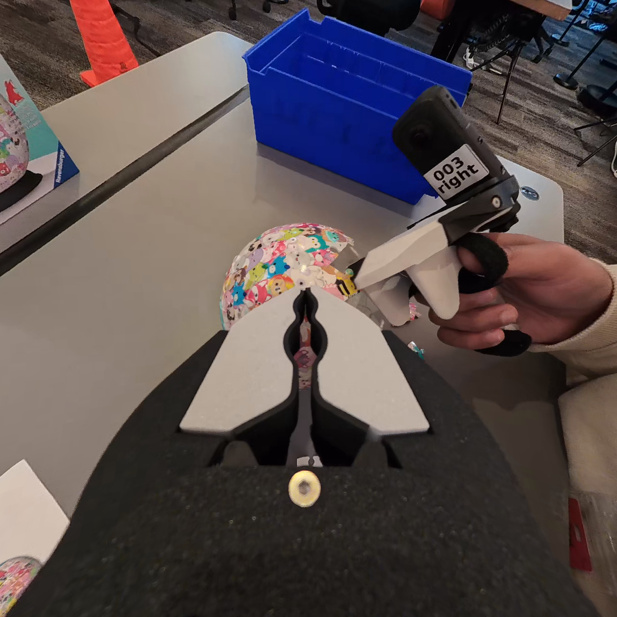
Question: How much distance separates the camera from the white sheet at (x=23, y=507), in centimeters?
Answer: About 18.2 centimeters.

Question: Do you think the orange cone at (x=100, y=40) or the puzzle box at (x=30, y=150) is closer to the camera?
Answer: The puzzle box.

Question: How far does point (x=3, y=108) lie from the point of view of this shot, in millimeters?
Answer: About 237 millimeters.

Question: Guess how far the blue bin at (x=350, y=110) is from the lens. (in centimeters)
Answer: About 31.1 centimeters.

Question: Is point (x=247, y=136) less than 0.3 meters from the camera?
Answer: No.

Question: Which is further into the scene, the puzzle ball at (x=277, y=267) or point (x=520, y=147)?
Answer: Point (x=520, y=147).

